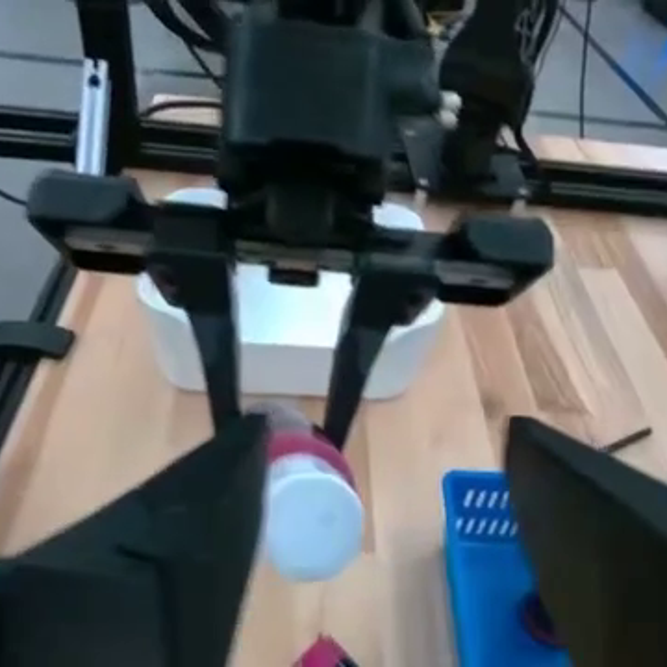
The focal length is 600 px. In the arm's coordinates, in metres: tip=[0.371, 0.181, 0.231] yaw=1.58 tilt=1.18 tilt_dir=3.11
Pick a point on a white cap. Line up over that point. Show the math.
White cap: at (314, 503)
Going straight down, the gripper lands at: (356, 565)
Gap right in the image ~ -0.011 m
Gap up in the image ~ 0.010 m
Image right, in the arm's axes = (cos(yaw), sin(yaw)) = (cos(1.58), sin(1.58)) = (-0.009, 1.000)
Image up, in the arm's axes = (-sin(yaw), cos(yaw)) = (-1.000, -0.009)
Move = gap right * image right + gap up * image up = -0.011 * (-0.009, 1.000) + 0.010 * (-1.000, -0.009) = (-0.010, -0.011) m
New position = tip + move = (0.371, 0.181) + (-0.010, -0.011) = (0.361, 0.170) m
Distance to move = sqrt((-0.010)**2 + (-0.011)**2) = 0.015 m
Lined up to begin with (within 0.02 m)? 0.015 < 0.02, so yes
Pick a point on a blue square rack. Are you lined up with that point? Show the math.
Blue square rack: at (490, 573)
Going straight down, the gripper lands at: (356, 565)
Gap right in the image ~ 0.107 m
Gap up in the image ~ 0.098 m
Image right, in the arm's axes = (cos(yaw), sin(yaw)) = (cos(1.58), sin(1.58)) = (-0.009, 1.000)
Image up, in the arm's axes = (-sin(yaw), cos(yaw)) = (-1.000, -0.009)
Move = gap right * image right + gap up * image up = 0.107 * (-0.009, 1.000) + 0.098 * (-1.000, -0.009) = (-0.099, 0.106) m
New position = tip + move = (0.371, 0.181) + (-0.099, 0.106) = (0.272, 0.287) m
Distance to move = sqrt((-0.099)**2 + 0.106**2) = 0.145 m
Lined up (within 0.02 m)? 0.145 >= 0.02, so no
